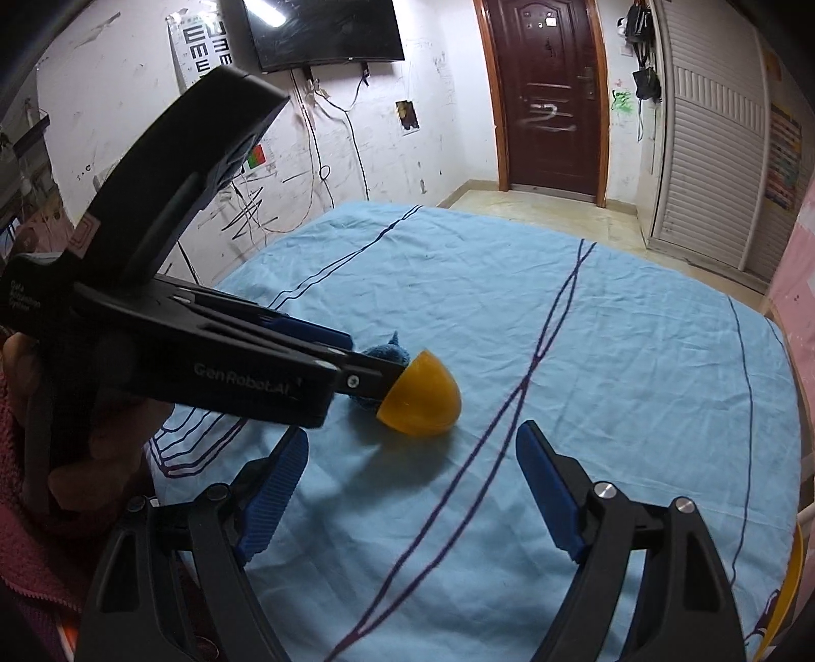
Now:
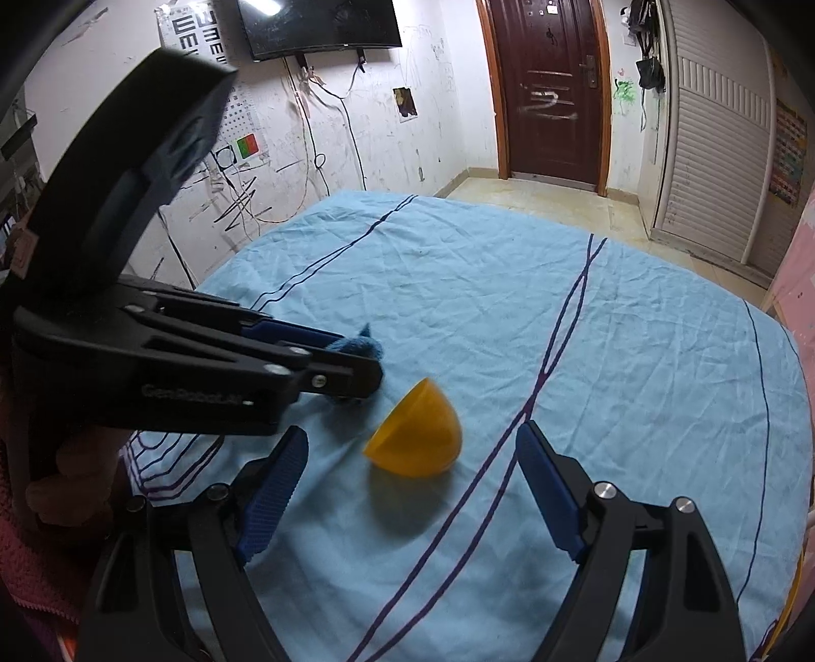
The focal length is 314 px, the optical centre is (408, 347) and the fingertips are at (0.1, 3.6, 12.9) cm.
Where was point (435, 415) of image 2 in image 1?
[438, 382]
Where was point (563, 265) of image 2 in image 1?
[555, 266]
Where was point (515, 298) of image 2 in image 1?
[512, 294]
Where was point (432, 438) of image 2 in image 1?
[436, 403]
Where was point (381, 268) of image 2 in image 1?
[390, 269]
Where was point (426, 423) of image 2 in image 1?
[430, 389]
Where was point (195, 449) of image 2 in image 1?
[219, 428]
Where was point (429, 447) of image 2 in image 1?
[433, 411]
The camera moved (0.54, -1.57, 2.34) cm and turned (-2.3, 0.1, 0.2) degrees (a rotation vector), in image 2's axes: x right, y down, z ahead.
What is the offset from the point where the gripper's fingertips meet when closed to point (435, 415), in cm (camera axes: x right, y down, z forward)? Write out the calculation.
In image 1: (438, 382)
Lens distortion: small
Corrected for the turn = (438, 382) rotated by (2.3, -0.1, -0.2) degrees = (437, 369)
Disparity in y = 369 − 415 = -46 px
Pixels from centre = 369 − 347 = 22 px
Depth = (focal length × move down − pixels from centre × move ahead) / disparity = (314 × (-1.57) − 22 × 2.34) / (-46) = (-492.98 − 51.48) / (-46) = -544.46 / (-46) = 11.8 cm
Right of the camera = (x − centre x) × depth / focal length = (435 − 408) × 11.8 / 314 = 1.0 cm
Down from the camera = (y − centre y) × depth / focal length = (415 − 347) × 11.8 / 314 = 2.6 cm
From the fingertips = (right, down, depth) − fingertips = (1.0, 2.6, 11.8) − (0.1, 3.6, 12.9) = (0.9, -1.0, -1.1) cm
Between the fingers? maybe
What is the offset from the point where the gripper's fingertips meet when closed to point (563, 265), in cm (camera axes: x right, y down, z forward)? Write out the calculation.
In image 1: (555, 266)
Lens distortion: noticeable, but triangulation still works here
Corrected for the turn = (555, 266) rotated by (2.3, -0.1, -0.2) degrees = (556, 252)
Disparity in y = 252 − 265 = -13 px
Pixels from centre = 252 − 347 = -95 px
Depth = (focal length × move down − pixels from centre × move ahead) / disparity = (314 × (-1.57) − (-95) × 2.34) / (-13) = (-492.98 − (-222.3)) / (-13) = -270.68 / (-13) = 20.8 cm
Right of the camera ≈ 11.5 cm
Down from the camera ≈ -6.2 cm
From the fingertips = (right, down, depth) − fingertips = (11.5, -6.2, 20.8) − (0.1, 3.6, 12.9) = (11.4, -9.8, 7.9) cm
Between the fingers? no
